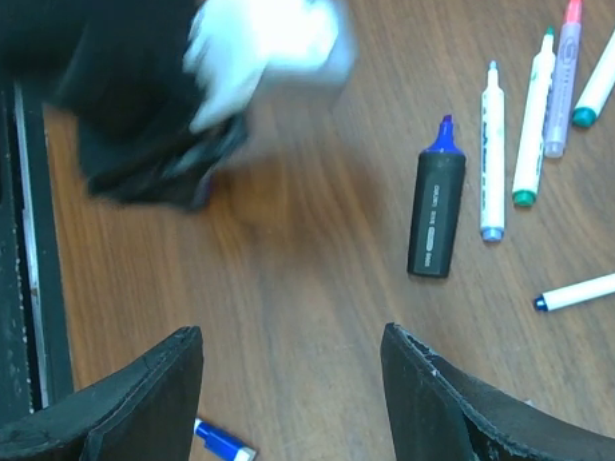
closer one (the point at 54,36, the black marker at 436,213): point at 54,36
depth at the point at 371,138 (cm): 35.0
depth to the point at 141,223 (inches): 15.2
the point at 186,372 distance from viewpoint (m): 0.126
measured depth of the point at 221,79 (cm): 23.7
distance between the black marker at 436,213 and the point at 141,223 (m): 0.212
